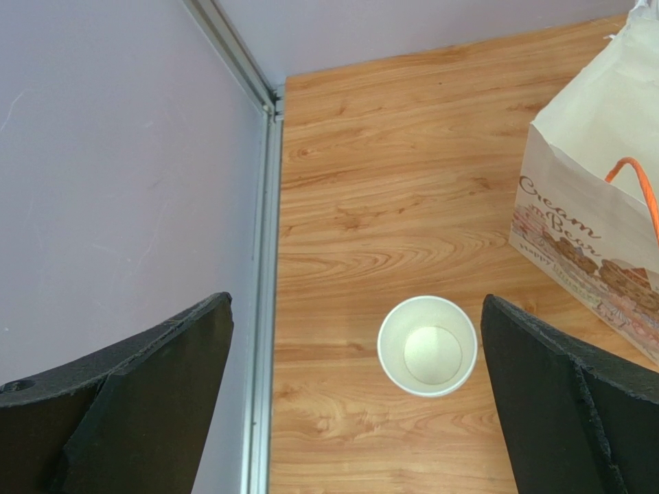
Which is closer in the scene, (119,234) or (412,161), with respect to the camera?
(119,234)

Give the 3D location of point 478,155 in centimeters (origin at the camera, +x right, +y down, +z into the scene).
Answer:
(20.4, -12.5, 59.8)

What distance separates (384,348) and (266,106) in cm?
51.2

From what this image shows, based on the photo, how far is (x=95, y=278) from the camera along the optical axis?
1.325 feet

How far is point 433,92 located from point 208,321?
2.010 ft

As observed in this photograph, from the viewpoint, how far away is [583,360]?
86mm

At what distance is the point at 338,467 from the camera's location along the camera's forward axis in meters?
0.517

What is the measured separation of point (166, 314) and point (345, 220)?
0.264m

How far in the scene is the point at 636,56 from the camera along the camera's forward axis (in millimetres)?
334

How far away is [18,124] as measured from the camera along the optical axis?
35.1 cm

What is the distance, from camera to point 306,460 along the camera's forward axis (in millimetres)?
531

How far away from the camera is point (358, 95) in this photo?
2.271ft

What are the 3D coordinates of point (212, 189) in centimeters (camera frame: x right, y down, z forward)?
(-15.4, -7.6, 60.3)

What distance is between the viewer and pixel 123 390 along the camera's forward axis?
3.27 inches

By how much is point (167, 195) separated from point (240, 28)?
0.990 feet

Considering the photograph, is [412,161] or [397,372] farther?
[412,161]

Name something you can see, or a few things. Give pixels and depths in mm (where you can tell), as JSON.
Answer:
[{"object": "wall rail", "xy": [263, 257], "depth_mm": 674}, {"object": "paper bag", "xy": [655, 195]}]

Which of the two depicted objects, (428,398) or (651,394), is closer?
(651,394)
